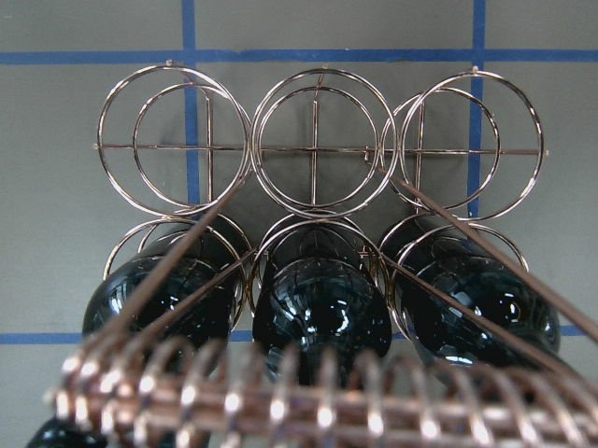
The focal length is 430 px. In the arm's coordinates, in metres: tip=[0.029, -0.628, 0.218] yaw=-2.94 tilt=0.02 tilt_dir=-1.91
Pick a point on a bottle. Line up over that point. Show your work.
Bottle: pixel (320, 301)
Going straight down, the gripper lands at: (327, 346)
Offset right in the image ≈ -0.001 m
Offset up in the image ≈ 0.019 m
Image right, in the arm's axes = (cos(yaw), sin(yaw)) = (cos(-2.94), sin(-2.94)) = (-0.980, -0.200)
Image up, in the arm's axes = (-sin(yaw), cos(yaw)) = (0.200, -0.980)
Move = offset right × image right + offset up × image up = -0.001 × (-0.980, -0.200) + 0.019 × (0.200, -0.980) = (0.005, -0.018) m
Target = tip + move = (0.029, -0.628) + (0.005, -0.018) = (0.034, -0.646) m
Distance to move = √(0.005² + (-0.018)²) = 0.019 m
Lined up to begin with (within 0.02 m)? 0.019 < 0.02, so yes
